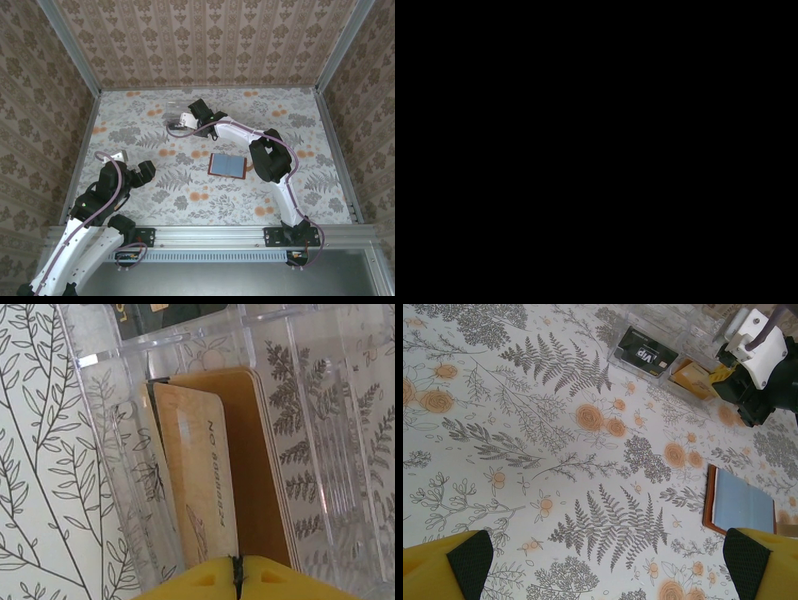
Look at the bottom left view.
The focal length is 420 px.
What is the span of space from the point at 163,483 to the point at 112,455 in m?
0.021

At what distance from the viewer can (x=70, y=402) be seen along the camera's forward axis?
134 millimetres

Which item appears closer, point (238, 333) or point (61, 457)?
point (61, 457)

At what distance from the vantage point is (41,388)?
13.0 centimetres

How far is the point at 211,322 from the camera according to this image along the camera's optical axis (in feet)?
0.502

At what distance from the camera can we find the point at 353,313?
0.186 m

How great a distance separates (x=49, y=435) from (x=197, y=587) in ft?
0.250

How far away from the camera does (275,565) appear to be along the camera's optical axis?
8.6cm

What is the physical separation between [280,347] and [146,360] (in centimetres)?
5.9

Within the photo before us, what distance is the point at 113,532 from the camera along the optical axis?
14.6 centimetres

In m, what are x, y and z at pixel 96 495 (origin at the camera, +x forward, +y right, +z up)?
(0.141, -0.033, -0.014)

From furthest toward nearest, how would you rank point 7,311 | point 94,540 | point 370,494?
point 370,494
point 94,540
point 7,311

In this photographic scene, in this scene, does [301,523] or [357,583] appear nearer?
[301,523]

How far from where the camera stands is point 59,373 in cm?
13.2

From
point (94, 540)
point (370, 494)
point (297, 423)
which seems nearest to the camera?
point (94, 540)

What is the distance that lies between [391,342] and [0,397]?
0.178 m

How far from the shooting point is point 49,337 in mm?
129

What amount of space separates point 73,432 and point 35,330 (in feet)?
0.108

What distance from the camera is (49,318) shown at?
128 mm

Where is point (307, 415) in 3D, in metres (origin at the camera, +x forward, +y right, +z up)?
(0.180, 0.048, 0.016)

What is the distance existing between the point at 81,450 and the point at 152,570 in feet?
0.166

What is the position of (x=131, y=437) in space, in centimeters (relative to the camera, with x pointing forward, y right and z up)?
(14.4, -2.2, 0.5)

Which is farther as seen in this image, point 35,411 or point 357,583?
point 357,583
